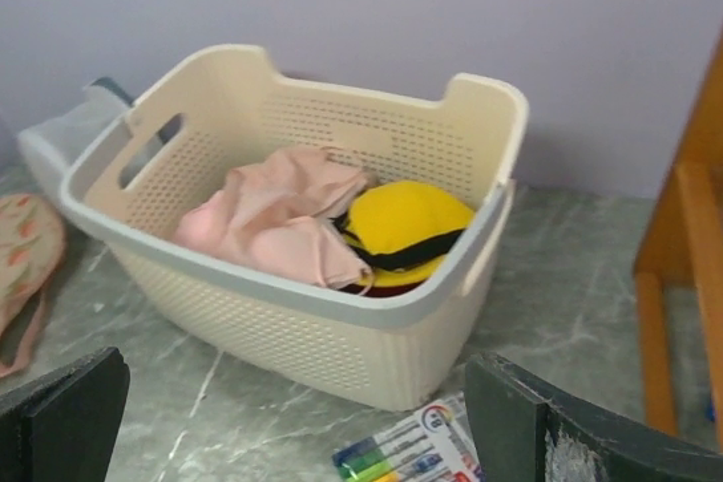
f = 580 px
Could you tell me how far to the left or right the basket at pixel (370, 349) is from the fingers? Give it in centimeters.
right: 4.6
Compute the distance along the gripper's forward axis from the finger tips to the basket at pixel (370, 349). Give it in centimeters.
16.7
